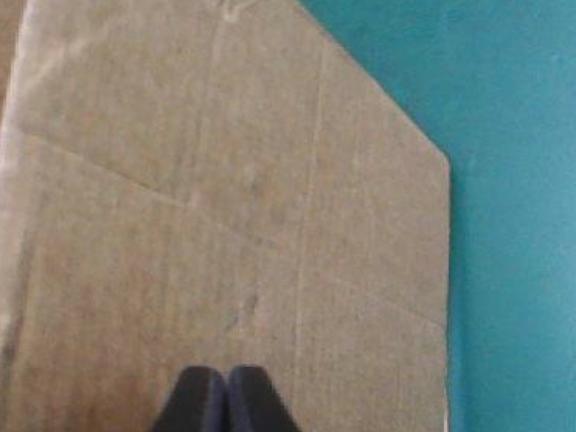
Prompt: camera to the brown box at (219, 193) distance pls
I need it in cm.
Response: 14.5

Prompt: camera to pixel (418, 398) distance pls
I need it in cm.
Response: 22.7

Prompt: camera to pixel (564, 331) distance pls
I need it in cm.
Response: 23.8

